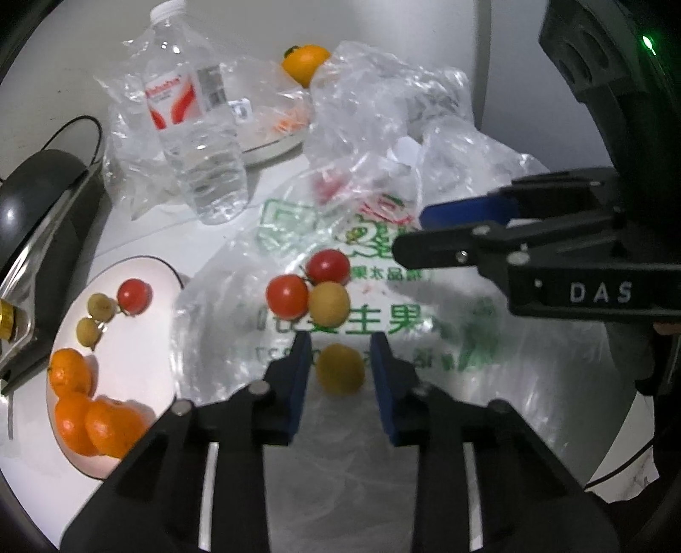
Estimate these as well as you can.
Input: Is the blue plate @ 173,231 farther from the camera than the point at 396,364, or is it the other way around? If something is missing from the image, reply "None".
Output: None
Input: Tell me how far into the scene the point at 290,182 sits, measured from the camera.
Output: around 7.4 in
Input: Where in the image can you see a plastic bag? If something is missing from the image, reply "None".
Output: 426,332
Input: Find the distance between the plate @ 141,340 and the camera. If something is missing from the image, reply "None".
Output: around 5.8 in
